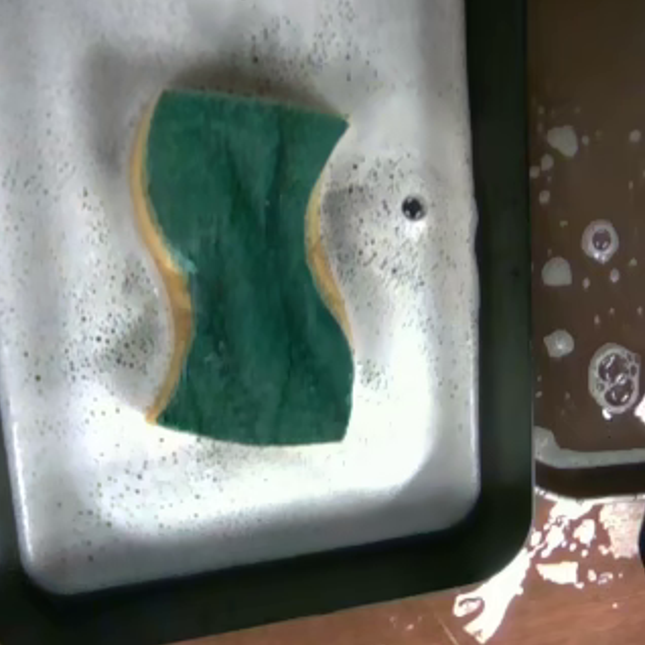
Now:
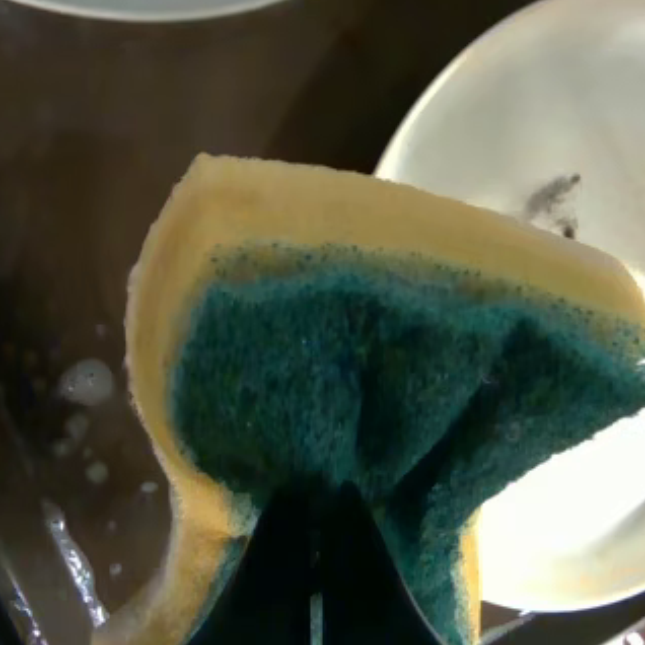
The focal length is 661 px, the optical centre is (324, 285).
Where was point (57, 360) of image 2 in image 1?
[556, 127]
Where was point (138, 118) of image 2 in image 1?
out of view
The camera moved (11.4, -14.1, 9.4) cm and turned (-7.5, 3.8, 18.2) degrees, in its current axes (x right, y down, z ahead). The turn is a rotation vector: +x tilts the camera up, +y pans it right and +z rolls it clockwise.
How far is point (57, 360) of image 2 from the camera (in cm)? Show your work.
In image 1: (556, 127)
Lens distortion: small
With the camera's turn undone = (556, 127) rotated by (7.5, -3.8, -18.2) degrees = (442, -24)
Disparity in x = 442 - 57 = 385 px
Pixels from centre = 442 - 324 = 118 px
Depth = (focal length * move right - pixels from centre * move ahead) / disparity = (661 * 11.4 - 118 * 9.4) / 385 = (7535.4 - 1109.2) / 385 = 6426.2 / 385 = 16.7 cm
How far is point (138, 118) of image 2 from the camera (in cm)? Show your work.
In image 1: out of view, so can't triangulate
Estimated depth ~ 16.5 cm
